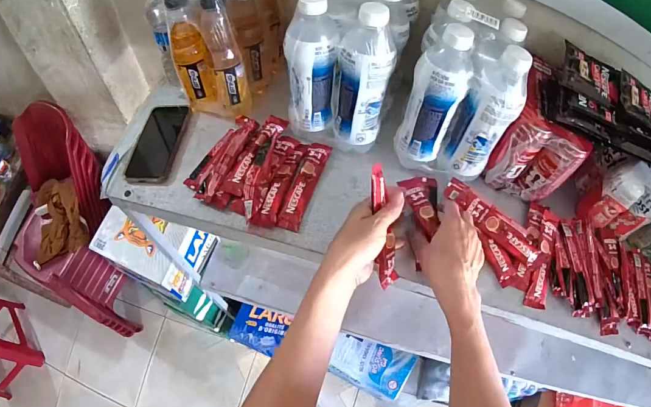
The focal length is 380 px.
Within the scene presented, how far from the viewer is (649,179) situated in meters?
0.378

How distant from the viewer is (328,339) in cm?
34.8

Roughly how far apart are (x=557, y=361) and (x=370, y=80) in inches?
34.51

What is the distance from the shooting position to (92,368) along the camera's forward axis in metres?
1.224

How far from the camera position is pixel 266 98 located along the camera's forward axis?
0.597 m

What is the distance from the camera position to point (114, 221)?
78.3 centimetres

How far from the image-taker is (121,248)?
2.462 feet

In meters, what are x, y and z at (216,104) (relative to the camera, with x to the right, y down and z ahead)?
(-0.160, -0.153, 0.533)

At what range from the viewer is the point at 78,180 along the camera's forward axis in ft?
2.682

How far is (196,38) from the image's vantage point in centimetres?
46.3

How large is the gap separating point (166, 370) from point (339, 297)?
1197 mm

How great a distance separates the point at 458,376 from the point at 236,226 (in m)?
0.321

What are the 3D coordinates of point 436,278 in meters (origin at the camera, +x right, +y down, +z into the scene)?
(0.115, 0.074, 0.367)

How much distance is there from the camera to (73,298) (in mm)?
947

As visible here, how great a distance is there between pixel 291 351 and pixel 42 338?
164.7cm

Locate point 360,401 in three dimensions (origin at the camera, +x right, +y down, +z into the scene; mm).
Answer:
(129, 710, 1213)

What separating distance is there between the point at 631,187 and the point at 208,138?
2.023 feet
